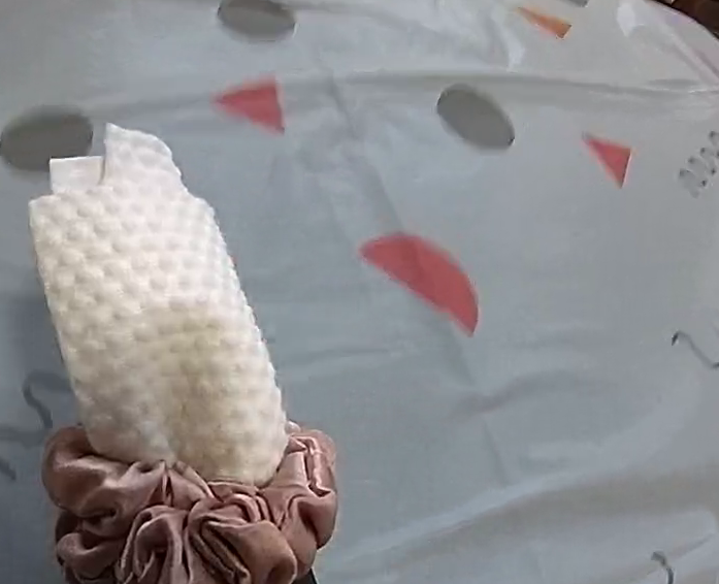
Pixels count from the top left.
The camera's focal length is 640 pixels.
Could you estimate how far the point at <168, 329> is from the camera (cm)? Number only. 10.0
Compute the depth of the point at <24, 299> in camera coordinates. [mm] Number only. 150
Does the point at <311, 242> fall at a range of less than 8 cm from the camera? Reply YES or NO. NO.
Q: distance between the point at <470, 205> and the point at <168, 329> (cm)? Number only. 13.1
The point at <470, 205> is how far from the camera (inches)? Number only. 8.1
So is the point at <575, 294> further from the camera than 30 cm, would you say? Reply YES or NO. NO.
